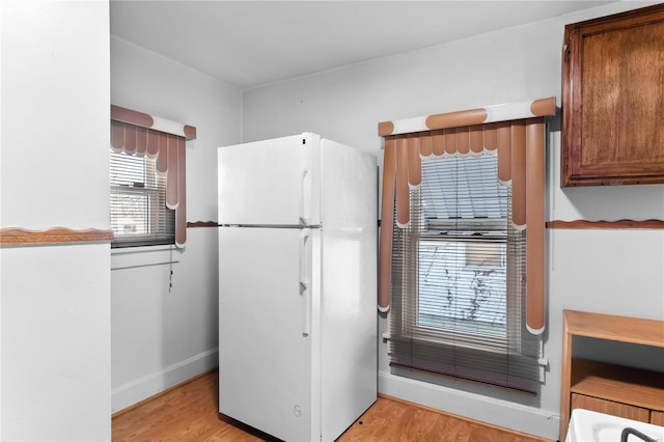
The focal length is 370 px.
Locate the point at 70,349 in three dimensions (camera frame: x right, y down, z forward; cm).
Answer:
(-103, 51, 147)

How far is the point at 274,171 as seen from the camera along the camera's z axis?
6.95 feet

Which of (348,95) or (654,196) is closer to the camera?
(654,196)

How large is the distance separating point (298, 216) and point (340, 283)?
527mm

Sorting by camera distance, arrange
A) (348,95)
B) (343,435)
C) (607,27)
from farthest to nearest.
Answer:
(348,95) > (343,435) > (607,27)

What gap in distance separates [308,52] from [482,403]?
2673 mm

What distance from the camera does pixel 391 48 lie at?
2615 millimetres

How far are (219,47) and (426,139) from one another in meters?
1.58

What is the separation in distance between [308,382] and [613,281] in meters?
1.79

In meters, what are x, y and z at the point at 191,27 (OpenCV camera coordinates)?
(-0.88, -1.21, 2.32)

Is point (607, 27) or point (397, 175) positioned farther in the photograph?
point (397, 175)

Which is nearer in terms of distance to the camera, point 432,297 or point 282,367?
point 282,367

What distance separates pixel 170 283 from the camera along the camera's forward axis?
285cm

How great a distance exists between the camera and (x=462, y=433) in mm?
2301

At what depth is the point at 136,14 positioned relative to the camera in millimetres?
2160

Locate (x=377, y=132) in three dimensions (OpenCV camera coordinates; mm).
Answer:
(341, -670, 2807)

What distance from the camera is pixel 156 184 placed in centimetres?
276

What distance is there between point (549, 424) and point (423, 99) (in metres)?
2.21

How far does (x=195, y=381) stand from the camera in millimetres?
2986

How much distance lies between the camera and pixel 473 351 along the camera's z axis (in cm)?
245

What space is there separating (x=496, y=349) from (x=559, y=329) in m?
0.39

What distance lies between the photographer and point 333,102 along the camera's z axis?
299cm

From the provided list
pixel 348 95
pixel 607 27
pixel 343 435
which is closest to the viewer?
pixel 607 27
